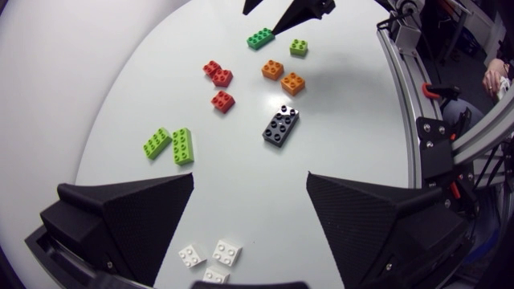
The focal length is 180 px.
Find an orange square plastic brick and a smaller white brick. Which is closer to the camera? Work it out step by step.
Orange square plastic brick: pixel (293, 83), depth ≈ 30.2 cm
Smaller white brick: pixel (191, 257), depth ≈ 21.9 cm
Depths: 21.9 < 30.2
Closer to the camera: smaller white brick
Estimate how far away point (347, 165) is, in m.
0.240
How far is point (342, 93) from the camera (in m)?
0.292
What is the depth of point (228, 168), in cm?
28.9
